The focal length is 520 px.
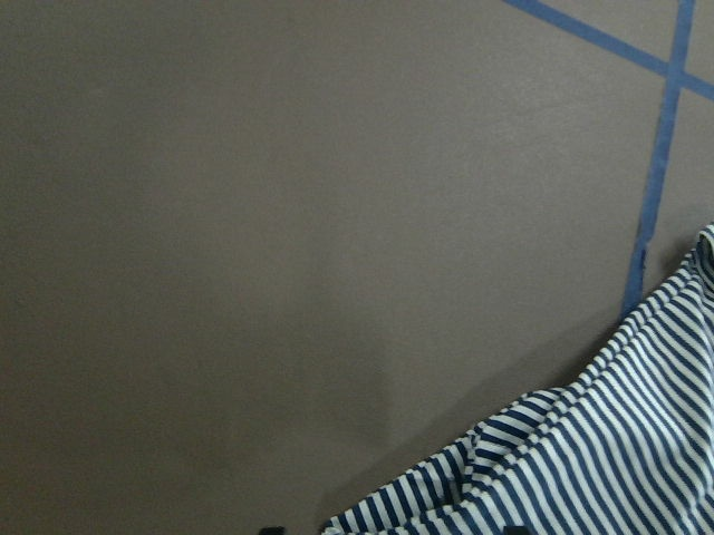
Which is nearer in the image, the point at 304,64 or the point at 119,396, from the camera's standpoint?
the point at 119,396

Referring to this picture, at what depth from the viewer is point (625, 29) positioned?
0.280 metres

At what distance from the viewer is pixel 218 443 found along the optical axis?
0.661 ft

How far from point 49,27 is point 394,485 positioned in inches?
9.43

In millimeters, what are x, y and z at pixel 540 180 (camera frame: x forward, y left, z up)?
(251, -89, 44)

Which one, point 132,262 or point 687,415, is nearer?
point 132,262

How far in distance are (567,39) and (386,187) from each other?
0.133 meters

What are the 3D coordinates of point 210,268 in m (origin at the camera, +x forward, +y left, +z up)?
(0.213, 0.061, 0.001)

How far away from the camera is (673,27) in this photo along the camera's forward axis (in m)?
0.287

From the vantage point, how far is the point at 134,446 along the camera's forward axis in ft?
0.641

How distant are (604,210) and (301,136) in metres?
0.151

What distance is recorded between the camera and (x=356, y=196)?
23.2cm

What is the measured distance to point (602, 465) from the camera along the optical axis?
220 mm

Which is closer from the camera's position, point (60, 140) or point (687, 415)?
point (60, 140)

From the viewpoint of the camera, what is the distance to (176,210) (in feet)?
0.706

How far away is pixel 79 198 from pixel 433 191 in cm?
15.0

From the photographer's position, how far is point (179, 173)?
0.716 feet

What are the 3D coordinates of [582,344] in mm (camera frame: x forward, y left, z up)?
(239, -104, -34)

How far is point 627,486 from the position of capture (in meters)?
0.220

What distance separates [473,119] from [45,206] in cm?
19.1

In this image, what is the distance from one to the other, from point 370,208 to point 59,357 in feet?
0.453
